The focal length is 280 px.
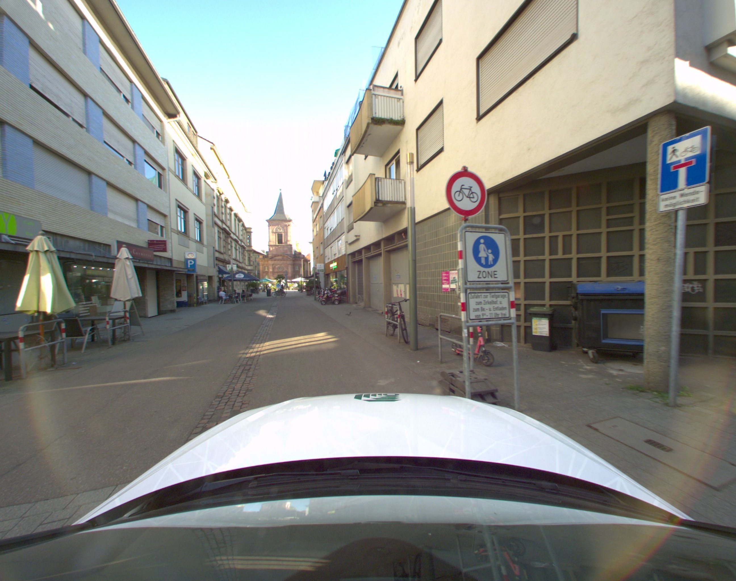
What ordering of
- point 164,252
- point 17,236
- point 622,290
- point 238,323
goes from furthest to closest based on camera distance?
point 164,252, point 238,323, point 17,236, point 622,290

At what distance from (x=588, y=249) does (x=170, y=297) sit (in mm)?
20484

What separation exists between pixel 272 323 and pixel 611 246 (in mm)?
11326

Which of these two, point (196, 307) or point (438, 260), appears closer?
point (438, 260)

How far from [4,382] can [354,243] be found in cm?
1562

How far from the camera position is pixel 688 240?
518cm

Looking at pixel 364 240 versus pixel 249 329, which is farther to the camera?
pixel 364 240

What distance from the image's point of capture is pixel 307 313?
15.8 m

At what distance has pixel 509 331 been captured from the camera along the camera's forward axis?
664 centimetres

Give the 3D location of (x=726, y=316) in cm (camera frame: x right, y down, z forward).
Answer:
(644, 50, 502)

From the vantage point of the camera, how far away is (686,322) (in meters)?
5.22

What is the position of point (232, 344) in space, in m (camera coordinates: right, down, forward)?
(-3.86, 1.50, 7.58)

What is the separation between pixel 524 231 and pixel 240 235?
48064 millimetres

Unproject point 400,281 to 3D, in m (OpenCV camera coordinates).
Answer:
(1.27, -0.35, 12.73)

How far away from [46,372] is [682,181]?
1051 cm

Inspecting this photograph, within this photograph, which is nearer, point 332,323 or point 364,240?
point 332,323

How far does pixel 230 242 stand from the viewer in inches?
1494

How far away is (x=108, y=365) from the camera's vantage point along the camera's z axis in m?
5.64

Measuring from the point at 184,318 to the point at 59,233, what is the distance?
6.07 m

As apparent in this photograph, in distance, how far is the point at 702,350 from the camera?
5142mm

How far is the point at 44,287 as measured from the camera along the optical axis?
17.7ft

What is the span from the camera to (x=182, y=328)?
10.5 meters

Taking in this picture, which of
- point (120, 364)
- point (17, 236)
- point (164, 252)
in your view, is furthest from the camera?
point (164, 252)
